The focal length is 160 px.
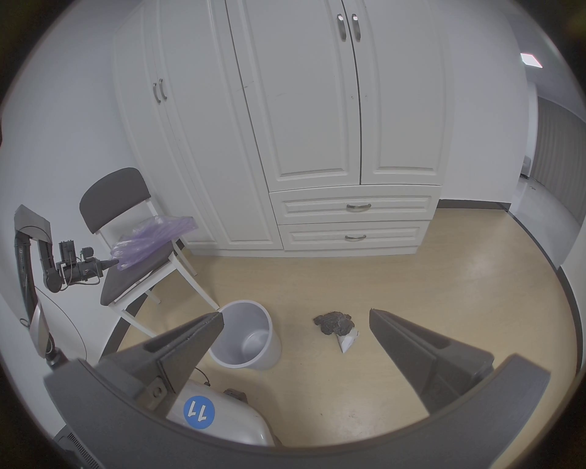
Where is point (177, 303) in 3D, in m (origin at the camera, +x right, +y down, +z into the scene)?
(-0.721, 0.431, 0.806)

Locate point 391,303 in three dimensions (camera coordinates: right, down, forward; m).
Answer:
(0.462, 0.318, 0.625)

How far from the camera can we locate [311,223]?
30.40 inches

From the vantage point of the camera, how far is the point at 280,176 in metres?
0.644

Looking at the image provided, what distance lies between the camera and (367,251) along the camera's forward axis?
33.23 inches

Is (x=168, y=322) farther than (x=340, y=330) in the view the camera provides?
Yes

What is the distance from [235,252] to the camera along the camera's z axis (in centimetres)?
102.9

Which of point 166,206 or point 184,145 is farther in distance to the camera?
point 166,206

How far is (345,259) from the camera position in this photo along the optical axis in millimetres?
886

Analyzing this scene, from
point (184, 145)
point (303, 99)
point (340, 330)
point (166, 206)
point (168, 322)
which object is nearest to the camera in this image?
point (303, 99)

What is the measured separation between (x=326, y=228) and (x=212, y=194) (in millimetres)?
608

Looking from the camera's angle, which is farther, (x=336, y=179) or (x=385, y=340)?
(x=336, y=179)

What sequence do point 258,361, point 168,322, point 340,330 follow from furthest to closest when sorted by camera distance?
point 168,322, point 340,330, point 258,361

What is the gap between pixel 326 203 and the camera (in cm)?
68.6

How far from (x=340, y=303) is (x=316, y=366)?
0.301 metres

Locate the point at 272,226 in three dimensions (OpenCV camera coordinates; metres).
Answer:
(-0.104, -0.046, 0.823)

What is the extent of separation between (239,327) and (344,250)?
657 mm

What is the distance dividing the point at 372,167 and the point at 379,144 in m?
0.094

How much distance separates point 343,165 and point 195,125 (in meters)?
0.651

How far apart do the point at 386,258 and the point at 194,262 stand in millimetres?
1329

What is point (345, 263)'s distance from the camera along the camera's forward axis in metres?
0.865

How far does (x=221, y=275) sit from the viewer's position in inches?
37.39

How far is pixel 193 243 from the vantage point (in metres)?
1.035
